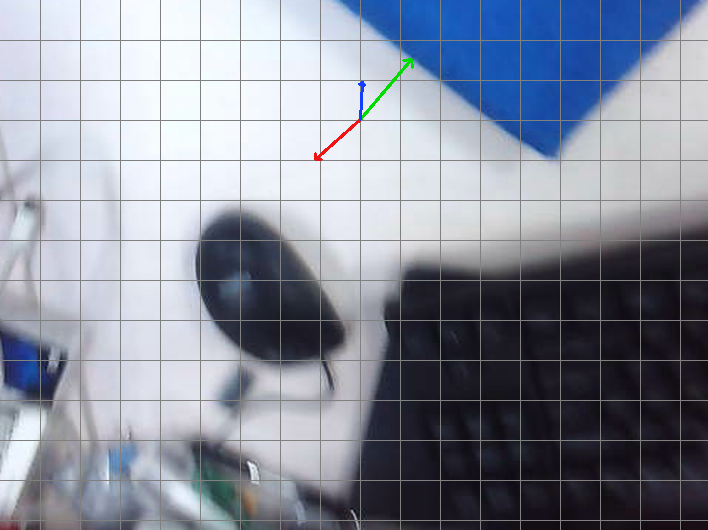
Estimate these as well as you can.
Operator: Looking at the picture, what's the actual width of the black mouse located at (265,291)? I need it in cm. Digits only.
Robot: 6.0
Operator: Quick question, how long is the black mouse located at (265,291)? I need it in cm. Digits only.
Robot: 10.3
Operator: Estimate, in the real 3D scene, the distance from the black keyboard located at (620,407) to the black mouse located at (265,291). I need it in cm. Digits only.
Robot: 19.4
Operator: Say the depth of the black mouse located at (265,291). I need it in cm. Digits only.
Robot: 35.9
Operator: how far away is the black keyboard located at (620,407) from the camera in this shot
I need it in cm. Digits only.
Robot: 34.8
